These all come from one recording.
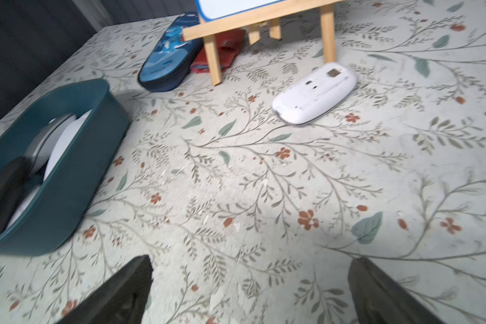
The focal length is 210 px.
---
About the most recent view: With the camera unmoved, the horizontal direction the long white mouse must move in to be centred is left.
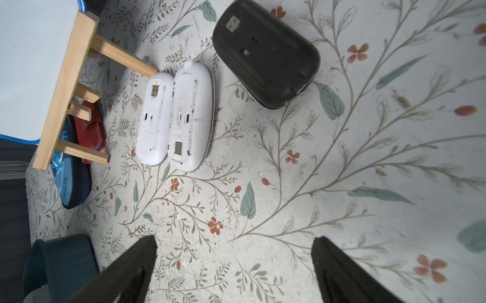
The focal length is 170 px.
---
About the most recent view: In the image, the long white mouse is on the left.
